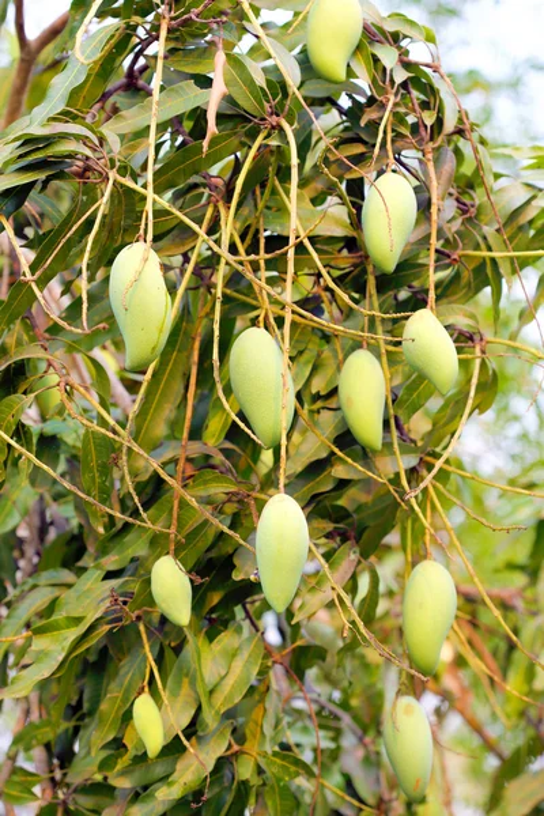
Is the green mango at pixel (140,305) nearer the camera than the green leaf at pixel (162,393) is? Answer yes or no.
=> yes
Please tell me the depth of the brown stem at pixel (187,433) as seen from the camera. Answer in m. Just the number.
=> 1.69
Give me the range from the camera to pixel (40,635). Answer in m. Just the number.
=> 1.78
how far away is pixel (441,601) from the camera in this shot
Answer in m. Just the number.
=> 1.63
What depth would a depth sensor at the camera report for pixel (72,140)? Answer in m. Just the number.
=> 1.59
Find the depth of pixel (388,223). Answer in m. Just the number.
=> 1.59
